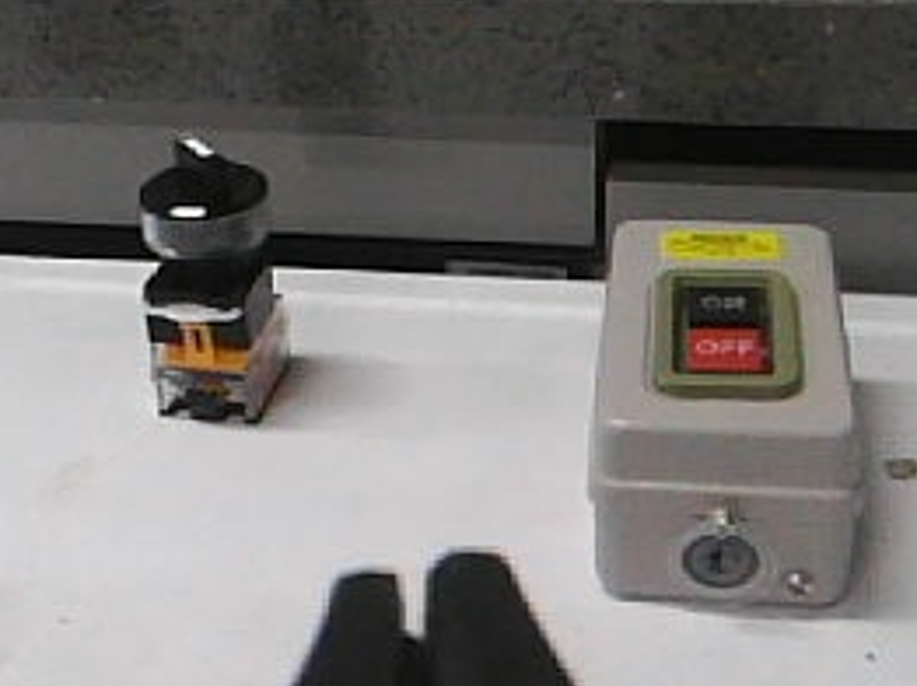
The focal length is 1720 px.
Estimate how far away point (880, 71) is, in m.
0.478
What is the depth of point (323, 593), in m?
0.406
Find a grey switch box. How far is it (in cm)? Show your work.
Position in the image: (722, 456)
Edge pixels: (595, 408), (854, 417)
Size in pixels = √((854 − 595)² + (417 − 408)²) = 259 px
True size ≈ 5.5 cm
Depth = focal length × true size ÷ size in pixels = 1720 × 5.5 ÷ 259 = 36.5 cm
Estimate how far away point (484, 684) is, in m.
0.094
